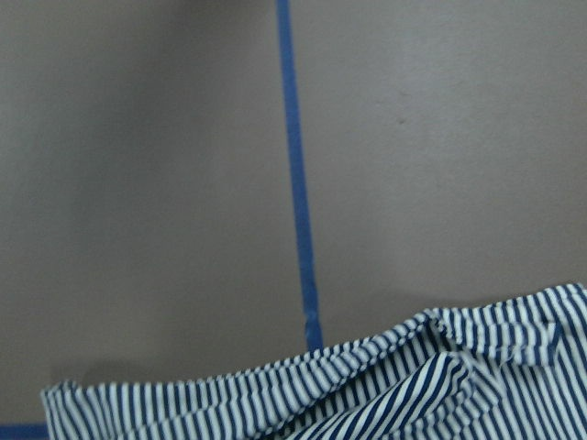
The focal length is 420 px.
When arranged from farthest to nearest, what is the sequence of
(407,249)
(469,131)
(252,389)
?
(469,131)
(407,249)
(252,389)

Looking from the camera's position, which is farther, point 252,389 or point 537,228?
point 537,228

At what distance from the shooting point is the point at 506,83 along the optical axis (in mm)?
294

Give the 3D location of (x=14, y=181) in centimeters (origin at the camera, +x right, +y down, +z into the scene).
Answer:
(-18.5, -2.5, 27.8)

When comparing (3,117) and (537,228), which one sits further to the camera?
(3,117)

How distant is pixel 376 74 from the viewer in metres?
0.297

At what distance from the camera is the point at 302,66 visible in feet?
0.981

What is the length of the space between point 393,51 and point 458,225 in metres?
0.132

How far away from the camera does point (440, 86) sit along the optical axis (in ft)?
0.964

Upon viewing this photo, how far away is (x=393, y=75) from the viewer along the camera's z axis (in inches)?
11.68

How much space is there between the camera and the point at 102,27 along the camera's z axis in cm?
30.9

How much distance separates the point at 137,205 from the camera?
0.273 meters

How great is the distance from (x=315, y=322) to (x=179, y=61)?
0.203 metres

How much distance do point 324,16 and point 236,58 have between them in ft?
0.236

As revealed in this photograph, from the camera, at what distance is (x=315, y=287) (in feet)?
0.844

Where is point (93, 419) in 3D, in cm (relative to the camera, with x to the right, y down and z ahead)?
(-11.4, 11.3, 23.8)

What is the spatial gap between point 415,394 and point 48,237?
0.790ft

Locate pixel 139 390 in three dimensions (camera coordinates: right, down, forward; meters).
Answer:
(-0.088, 0.098, 0.241)

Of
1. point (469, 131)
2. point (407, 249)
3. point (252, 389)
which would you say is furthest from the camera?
point (469, 131)

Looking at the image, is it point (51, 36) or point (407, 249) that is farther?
point (51, 36)

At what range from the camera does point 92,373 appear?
0.806 ft

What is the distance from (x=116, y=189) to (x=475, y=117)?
0.244 m

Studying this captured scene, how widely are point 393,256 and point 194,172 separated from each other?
0.138 meters
